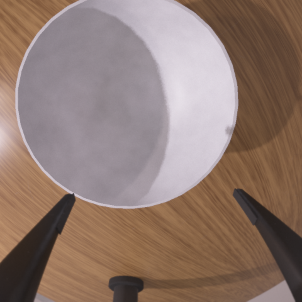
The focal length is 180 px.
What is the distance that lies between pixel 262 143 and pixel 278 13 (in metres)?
0.20

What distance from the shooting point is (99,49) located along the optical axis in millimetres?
156

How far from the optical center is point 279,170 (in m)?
0.25

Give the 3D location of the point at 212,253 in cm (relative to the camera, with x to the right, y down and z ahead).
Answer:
(13.8, 22.4, 33.0)

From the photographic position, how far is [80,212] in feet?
0.85

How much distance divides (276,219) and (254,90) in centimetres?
18.5

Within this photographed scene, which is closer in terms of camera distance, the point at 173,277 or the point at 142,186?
the point at 142,186

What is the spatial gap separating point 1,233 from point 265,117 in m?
0.59

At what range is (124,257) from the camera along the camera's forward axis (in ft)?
1.04

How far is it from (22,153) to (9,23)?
191 mm

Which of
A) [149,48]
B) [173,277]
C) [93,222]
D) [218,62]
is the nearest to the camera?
[218,62]

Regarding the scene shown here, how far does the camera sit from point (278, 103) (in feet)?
0.67

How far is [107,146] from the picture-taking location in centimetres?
20.1

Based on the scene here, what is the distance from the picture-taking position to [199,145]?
0.17m

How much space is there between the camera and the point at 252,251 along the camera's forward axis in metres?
0.35

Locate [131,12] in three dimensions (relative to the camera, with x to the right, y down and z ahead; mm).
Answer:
(-15, -116, 117)

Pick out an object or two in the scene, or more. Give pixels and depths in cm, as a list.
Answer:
- bowl [126,100]: 19.2 cm

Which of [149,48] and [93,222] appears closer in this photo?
[149,48]
